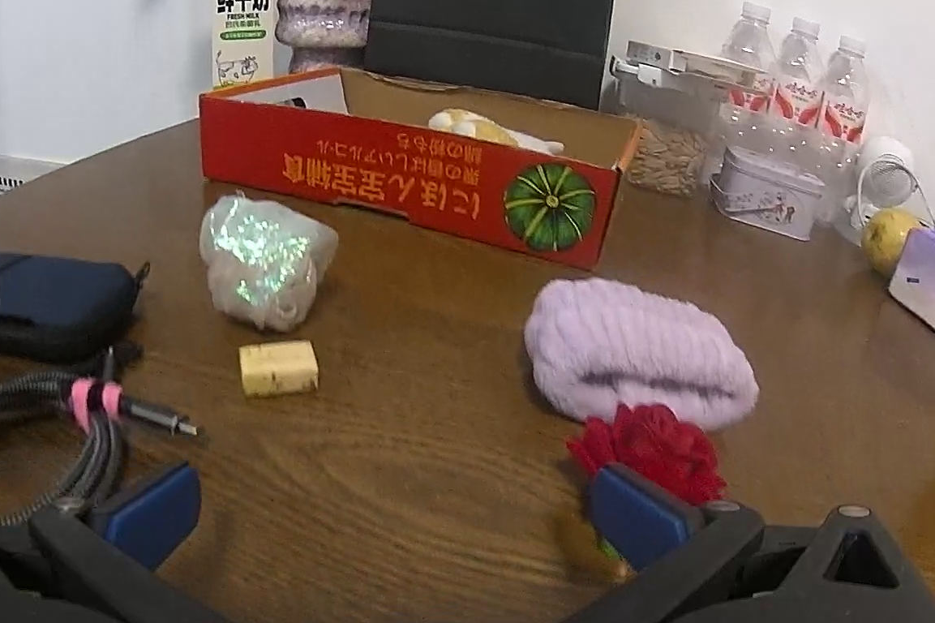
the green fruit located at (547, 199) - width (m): 0.056
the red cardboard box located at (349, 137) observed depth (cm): 40.1
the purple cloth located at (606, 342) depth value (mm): 226
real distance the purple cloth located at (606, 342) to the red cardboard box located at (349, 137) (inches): 9.8
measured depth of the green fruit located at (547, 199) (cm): 36.4
